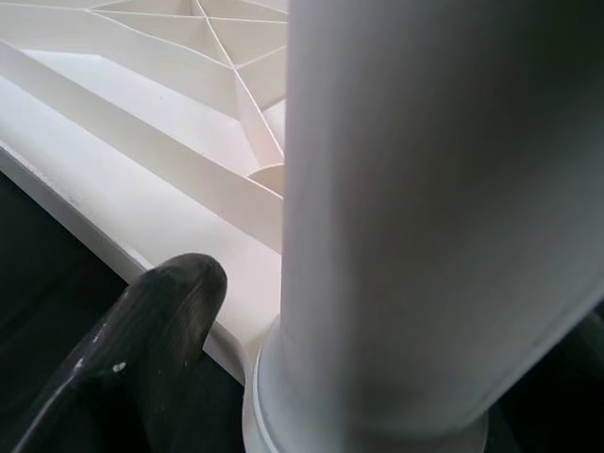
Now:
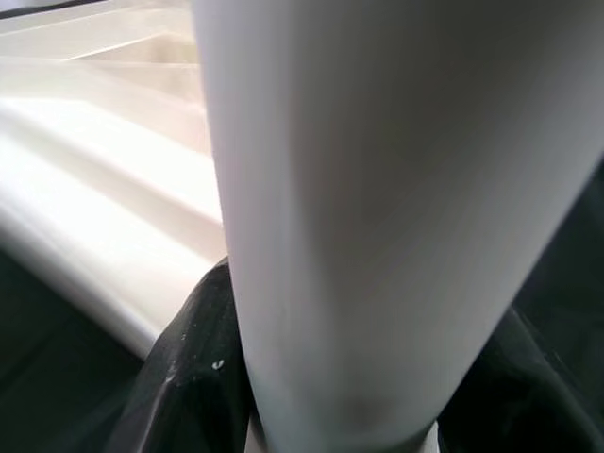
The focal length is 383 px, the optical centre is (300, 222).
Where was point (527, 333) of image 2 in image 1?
on the gripper
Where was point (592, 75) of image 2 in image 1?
out of view
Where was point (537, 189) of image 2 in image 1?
out of view
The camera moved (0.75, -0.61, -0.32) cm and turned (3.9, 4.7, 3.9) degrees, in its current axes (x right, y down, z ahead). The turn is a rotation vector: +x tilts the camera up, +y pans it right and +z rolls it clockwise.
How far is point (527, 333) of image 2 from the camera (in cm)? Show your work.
Match in image 1: it moves with the camera, so can't triangulate
Estimated depth ≈ 6.0 cm
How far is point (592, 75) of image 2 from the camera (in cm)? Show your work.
Match in image 1: out of view, so can't triangulate
Estimated depth ≈ 4.2 cm
